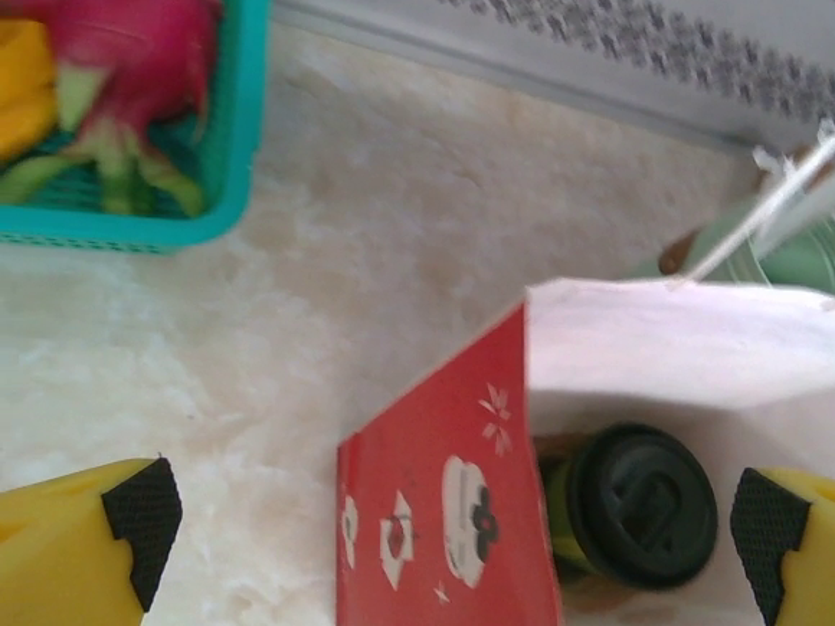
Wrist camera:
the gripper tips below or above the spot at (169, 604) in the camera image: above
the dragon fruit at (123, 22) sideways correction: left: 7.6 inches
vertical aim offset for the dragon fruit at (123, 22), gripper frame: up: 2.6 inches
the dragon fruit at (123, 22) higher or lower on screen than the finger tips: higher
